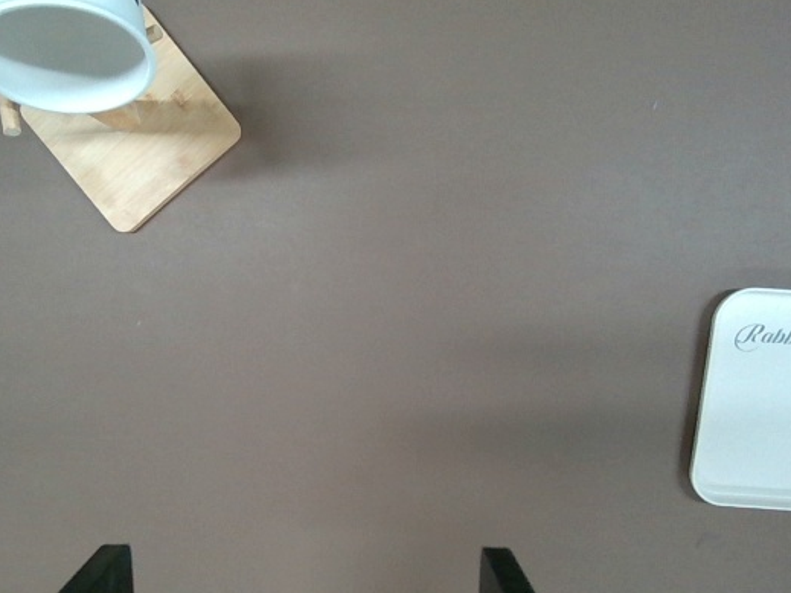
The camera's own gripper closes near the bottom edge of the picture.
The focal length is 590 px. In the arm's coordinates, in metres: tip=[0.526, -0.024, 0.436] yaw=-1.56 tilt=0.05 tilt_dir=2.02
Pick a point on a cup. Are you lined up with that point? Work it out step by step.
Cup: at (61, 48)
Where the gripper would land: (353, 369)
Gap right in the image ~ -0.149 m
Gap up in the image ~ 0.216 m
Image right, in the arm's axes = (cos(yaw), sin(yaw)) = (cos(-1.56), sin(-1.56)) = (0.011, -1.000)
Image up, in the arm's axes = (-sin(yaw), cos(yaw)) = (1.000, 0.011)
Move = gap right * image right + gap up * image up = -0.149 * (0.011, -1.000) + 0.216 * (1.000, 0.011) = (0.214, 0.151) m
New position = tip + move = (0.526, -0.024) + (0.214, 0.151) = (0.740, 0.127) m
Length of the move = sqrt(0.214**2 + 0.151**2) = 0.262 m
Lined up (within 0.02 m)? 0.262 >= 0.02, so no
